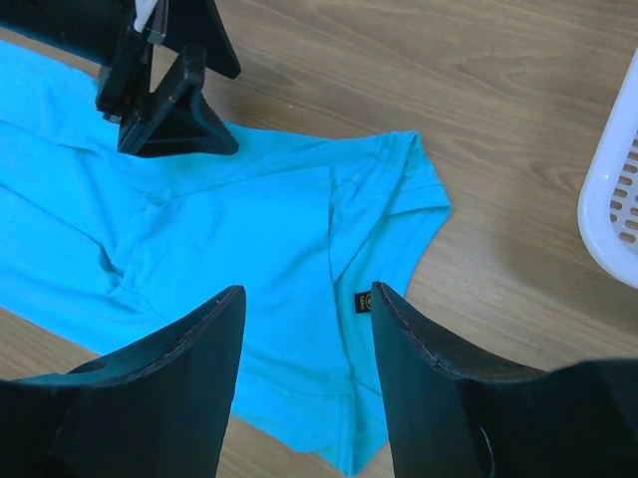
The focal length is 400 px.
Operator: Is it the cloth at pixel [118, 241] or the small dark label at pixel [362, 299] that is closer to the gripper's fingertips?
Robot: The small dark label.
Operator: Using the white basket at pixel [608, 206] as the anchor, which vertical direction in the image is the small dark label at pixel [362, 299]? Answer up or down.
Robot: Down.
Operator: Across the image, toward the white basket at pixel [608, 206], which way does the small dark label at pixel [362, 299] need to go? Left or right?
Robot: Right.
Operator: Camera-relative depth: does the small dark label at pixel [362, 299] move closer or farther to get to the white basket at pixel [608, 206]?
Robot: Closer.
